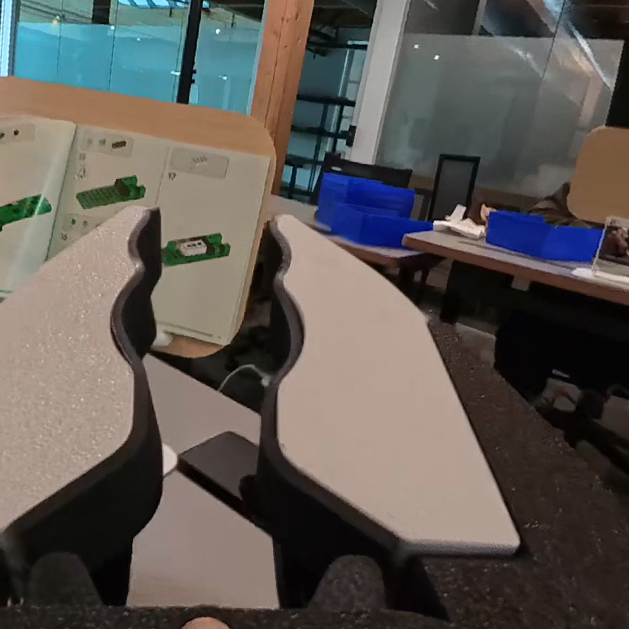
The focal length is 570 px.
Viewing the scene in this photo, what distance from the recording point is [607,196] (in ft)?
5.10

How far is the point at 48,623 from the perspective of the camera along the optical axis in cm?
5.1

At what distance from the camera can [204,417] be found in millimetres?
725

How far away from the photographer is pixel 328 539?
0.07m

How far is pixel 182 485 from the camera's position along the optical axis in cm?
58.8

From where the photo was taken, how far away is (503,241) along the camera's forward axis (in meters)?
1.91

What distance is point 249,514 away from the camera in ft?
1.93

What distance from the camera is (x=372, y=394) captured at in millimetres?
84
